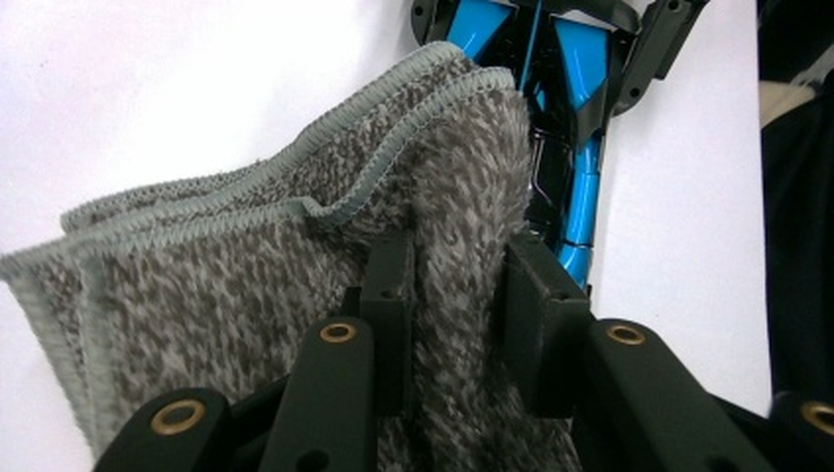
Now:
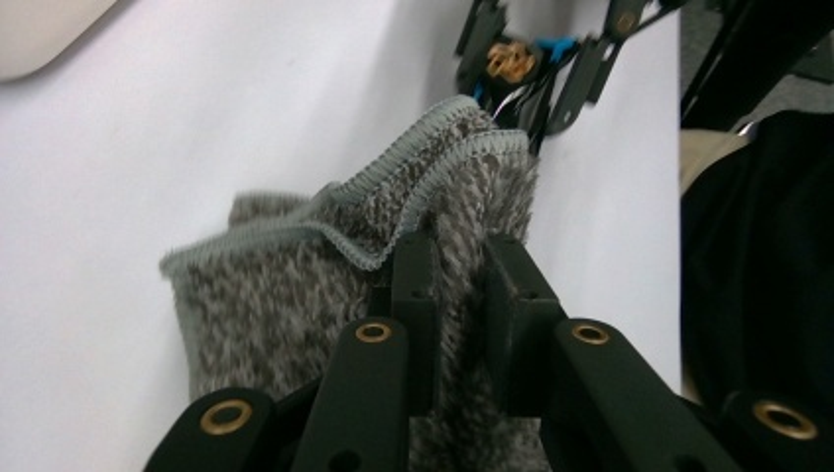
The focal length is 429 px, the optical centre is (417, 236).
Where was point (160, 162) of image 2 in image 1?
[95, 108]
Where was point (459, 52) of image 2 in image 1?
moved
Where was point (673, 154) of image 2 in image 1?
[750, 92]
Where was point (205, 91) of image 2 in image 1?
[154, 21]
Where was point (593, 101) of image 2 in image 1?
moved
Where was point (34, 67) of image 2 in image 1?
out of view
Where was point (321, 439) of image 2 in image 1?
on the gripper
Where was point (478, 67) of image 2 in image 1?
moved
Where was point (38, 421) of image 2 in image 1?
out of view
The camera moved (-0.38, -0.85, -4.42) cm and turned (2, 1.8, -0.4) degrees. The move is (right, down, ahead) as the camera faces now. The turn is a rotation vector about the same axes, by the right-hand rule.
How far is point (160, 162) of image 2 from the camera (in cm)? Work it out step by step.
In image 1: (95, 108)
Lens distortion: small
Without the rotation = (95, 108) rotated by (-2, -1.8, 0.4) degrees = (78, 119)
Parallax in x = 78 - 160 = -82 px
Pixels from centre = 78 - 417 = -339 px
Depth = (focal length * move right - pixels from centre * move ahead) / parallax = (429 * (-0.38) - (-339) * (-4.42)) / (-82) = (-163.02 - 1498.38) / (-82) = -1661.4 / (-82) = 20.3 cm
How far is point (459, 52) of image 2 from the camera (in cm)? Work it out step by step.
In image 1: it moved, so can't triangulate
Depth: about 17.8 cm
